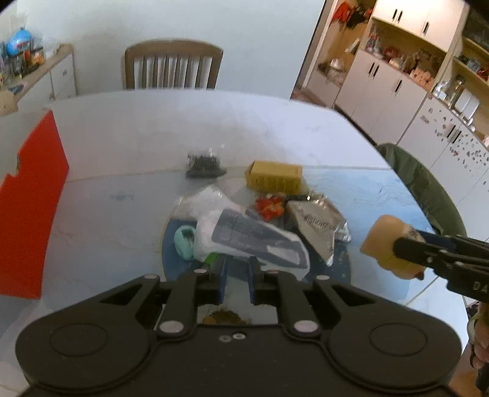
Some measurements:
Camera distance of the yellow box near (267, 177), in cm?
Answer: Approx. 31.0 cm.
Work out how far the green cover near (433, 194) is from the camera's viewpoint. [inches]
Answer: Approx. 18.9 in.
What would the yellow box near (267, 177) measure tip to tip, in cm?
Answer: Approx. 7.7 cm.
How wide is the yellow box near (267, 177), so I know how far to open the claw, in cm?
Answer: Approx. 4.4 cm.
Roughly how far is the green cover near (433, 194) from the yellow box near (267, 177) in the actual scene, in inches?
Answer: Approx. 21.5 in.
